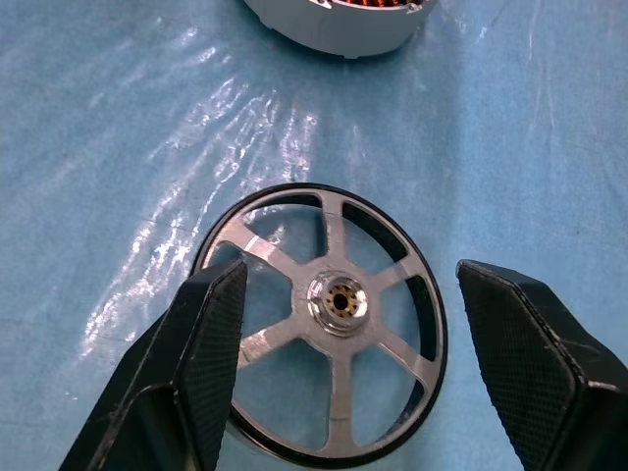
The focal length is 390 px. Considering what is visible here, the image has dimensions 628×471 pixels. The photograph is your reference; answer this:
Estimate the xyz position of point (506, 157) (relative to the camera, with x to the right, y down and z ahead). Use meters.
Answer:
(0.091, -0.036, 0.175)

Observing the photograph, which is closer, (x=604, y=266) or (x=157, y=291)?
(x=157, y=291)

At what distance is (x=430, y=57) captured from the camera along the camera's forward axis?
0.177 meters

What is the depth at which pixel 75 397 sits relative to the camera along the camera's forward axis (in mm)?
112

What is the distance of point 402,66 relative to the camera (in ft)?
0.563

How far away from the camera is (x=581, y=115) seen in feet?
0.638

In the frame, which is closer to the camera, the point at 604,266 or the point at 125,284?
the point at 125,284

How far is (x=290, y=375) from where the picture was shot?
125 mm

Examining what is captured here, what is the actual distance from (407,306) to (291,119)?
3.34 inches

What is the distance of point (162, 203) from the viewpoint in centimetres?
13.3

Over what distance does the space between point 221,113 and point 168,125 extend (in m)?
0.020

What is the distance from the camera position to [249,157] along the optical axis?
14.5 cm

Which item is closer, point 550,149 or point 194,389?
point 194,389

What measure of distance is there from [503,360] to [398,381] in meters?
0.058

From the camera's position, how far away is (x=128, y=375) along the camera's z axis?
6.2cm

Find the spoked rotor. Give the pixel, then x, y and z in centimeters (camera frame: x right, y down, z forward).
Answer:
(334, 319), at (0.8, 2.5, 11.6)

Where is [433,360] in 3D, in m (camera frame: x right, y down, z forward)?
(0.041, 0.041, 0.126)

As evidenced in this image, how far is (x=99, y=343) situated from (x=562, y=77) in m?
0.241
